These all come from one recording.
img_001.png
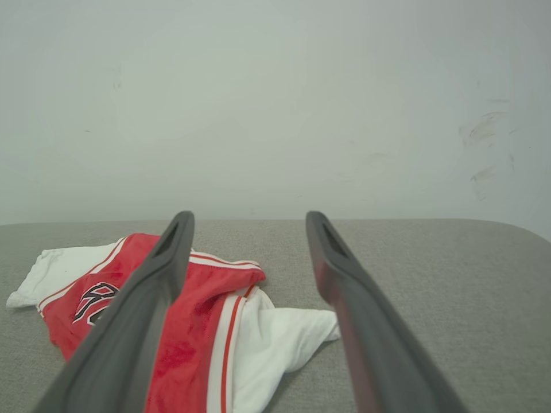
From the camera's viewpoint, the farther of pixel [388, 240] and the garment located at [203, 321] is pixel [388, 240].
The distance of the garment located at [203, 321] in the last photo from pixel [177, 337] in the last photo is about 25 millimetres.
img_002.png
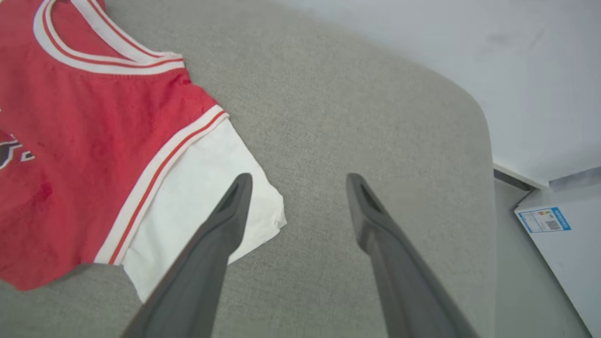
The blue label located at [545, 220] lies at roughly 657 millimetres from the camera.
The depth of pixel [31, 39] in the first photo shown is 548 millimetres.
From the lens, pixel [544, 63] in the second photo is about 444 millimetres away.
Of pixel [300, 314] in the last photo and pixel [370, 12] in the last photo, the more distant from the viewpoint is pixel [370, 12] in the last photo.
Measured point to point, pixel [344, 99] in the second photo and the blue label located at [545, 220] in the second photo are 770 millimetres apart.
